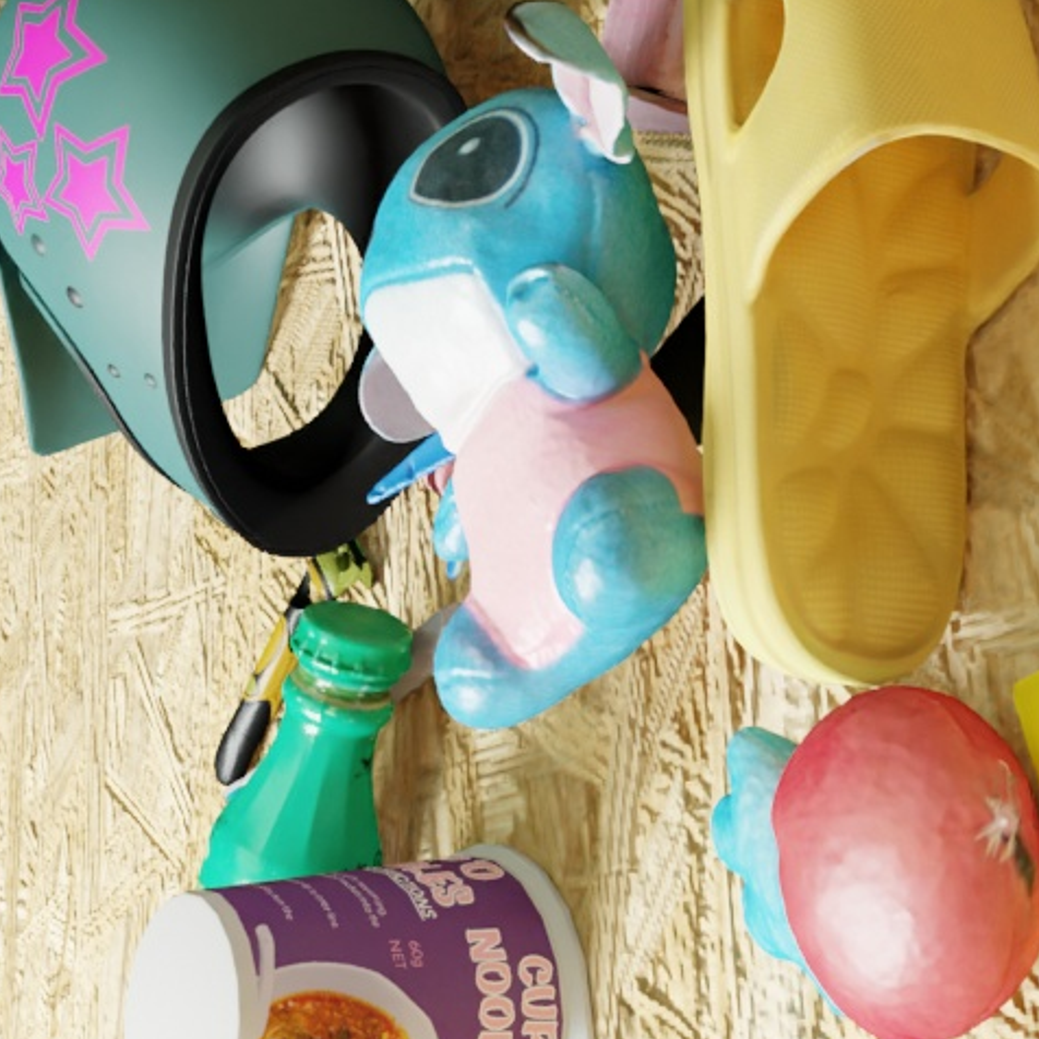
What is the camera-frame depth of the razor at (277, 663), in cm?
85.5
